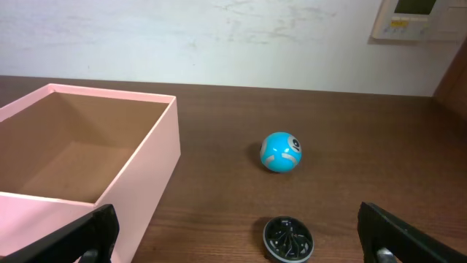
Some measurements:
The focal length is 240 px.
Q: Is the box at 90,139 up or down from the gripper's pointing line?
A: Down.
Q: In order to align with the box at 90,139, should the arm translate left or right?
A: Left.
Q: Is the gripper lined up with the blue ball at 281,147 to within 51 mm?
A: Nope.
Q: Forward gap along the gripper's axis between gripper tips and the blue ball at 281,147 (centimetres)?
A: 21.7 cm.
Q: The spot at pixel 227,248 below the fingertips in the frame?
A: Yep.
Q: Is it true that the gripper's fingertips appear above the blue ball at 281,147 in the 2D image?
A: Nope.
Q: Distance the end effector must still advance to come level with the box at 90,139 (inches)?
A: 10.7 in.
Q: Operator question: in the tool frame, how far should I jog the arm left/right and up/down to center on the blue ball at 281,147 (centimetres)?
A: Right 6.7 cm; down 8.6 cm.
